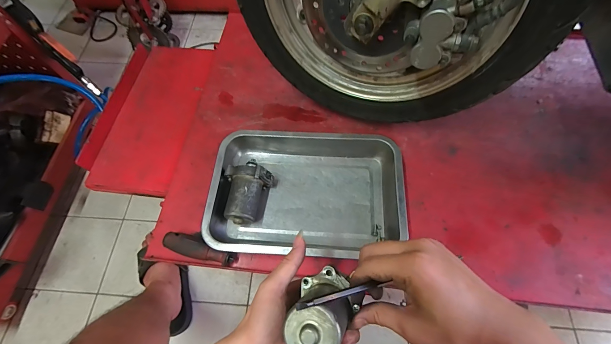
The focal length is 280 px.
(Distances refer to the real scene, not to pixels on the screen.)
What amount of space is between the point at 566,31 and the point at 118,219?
40.66 inches

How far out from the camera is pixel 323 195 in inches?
19.53

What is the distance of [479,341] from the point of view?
0.716ft

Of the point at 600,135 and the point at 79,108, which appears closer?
the point at 600,135

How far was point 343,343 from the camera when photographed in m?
0.27

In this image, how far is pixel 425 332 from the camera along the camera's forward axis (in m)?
0.23

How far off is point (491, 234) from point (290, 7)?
48.0 centimetres

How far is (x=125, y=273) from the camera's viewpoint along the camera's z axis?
76.9 centimetres

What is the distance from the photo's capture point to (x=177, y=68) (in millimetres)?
643

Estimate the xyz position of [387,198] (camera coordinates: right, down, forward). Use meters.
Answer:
(0.136, 0.044, 0.471)

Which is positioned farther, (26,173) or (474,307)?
(26,173)

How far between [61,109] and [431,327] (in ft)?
3.52

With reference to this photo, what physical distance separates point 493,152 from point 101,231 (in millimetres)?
1002

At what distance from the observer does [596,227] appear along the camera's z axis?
45.8 centimetres

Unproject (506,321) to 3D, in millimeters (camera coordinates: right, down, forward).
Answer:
(157, 116, 221)

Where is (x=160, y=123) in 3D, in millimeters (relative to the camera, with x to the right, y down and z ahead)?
(-292, -98, 571)

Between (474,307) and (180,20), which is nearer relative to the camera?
(474,307)

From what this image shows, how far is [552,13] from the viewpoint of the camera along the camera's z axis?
29.8 cm

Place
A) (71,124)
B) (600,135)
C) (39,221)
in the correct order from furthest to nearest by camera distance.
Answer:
(71,124)
(39,221)
(600,135)

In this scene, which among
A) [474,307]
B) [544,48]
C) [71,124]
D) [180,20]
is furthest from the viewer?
[180,20]

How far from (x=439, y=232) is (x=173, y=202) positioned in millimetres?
455

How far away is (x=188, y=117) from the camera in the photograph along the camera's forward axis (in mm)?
573

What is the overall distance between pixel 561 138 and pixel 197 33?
1.19 metres
